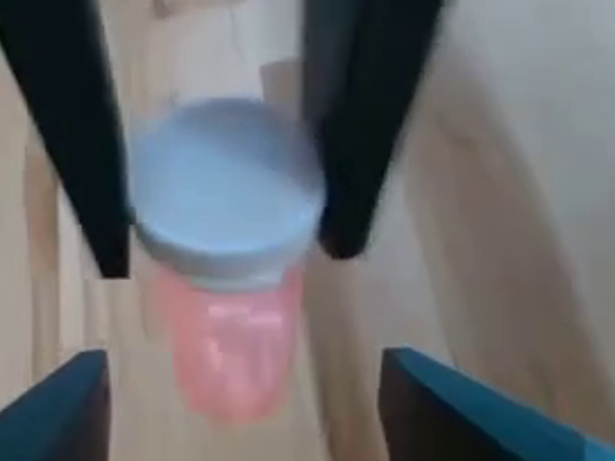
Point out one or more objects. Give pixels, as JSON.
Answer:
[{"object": "bottle", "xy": [230, 332]}]

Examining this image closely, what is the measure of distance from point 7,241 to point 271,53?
13.3cm

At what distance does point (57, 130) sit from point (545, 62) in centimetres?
25.7

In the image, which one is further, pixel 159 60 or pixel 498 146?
pixel 159 60

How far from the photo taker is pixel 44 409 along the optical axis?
0.258 ft

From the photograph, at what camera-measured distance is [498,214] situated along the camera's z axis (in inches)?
10.53

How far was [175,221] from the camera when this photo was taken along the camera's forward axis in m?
0.08

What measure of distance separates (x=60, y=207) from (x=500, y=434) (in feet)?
0.77

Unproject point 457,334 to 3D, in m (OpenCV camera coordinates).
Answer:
(0.047, 0.034, 0.246)

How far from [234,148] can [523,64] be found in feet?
0.78

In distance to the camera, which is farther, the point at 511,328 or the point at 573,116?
the point at 573,116

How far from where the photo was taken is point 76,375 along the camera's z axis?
0.296 feet

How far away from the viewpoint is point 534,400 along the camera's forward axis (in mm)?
235

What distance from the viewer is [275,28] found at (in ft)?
1.04

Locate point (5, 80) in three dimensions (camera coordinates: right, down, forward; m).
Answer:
(-0.136, -0.068, 0.316)

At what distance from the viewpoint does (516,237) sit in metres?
0.26

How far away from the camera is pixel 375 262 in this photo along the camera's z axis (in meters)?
0.26

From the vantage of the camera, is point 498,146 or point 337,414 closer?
point 337,414
